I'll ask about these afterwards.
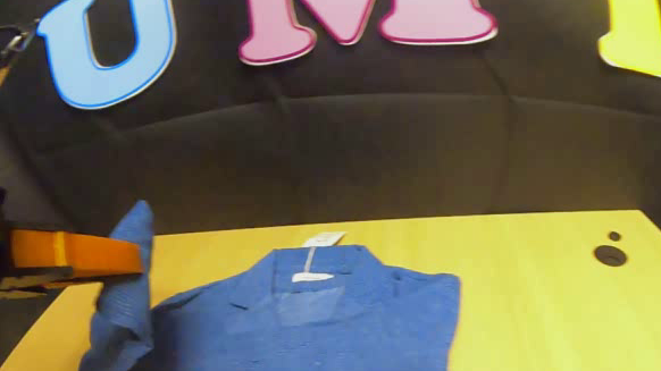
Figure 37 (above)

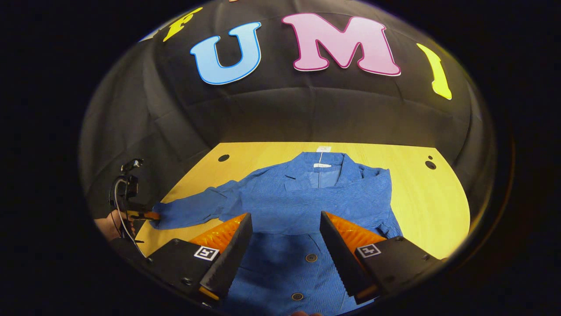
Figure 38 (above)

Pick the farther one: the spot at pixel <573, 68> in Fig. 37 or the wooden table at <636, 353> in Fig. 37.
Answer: the spot at pixel <573, 68> in Fig. 37
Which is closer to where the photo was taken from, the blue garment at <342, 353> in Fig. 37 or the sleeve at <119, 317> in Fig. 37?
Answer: the sleeve
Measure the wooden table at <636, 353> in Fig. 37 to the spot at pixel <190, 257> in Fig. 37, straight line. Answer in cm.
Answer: 70.9 centimetres
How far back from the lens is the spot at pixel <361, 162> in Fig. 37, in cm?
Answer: 58.3 centimetres
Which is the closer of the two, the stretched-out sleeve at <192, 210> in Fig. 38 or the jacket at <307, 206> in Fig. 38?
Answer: the jacket
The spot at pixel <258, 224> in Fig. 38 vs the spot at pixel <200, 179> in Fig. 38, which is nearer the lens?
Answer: the spot at pixel <258, 224> in Fig. 38
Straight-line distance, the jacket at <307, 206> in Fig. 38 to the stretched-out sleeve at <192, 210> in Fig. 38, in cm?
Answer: 34.0 centimetres
